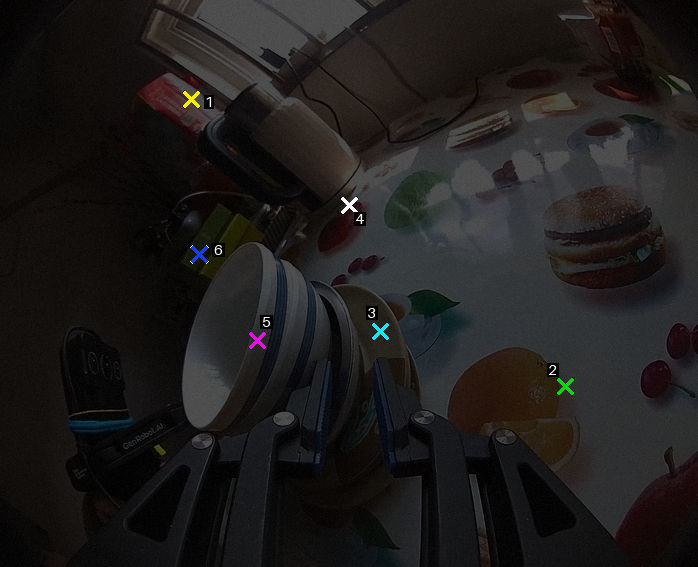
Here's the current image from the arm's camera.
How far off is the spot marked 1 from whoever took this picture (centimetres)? 44.2
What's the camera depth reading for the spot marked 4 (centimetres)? 37.4
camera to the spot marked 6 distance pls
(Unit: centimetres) 47.8
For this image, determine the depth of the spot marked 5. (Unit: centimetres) 10.1
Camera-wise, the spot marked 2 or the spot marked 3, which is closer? spot marked 2
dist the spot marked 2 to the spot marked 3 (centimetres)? 11.3
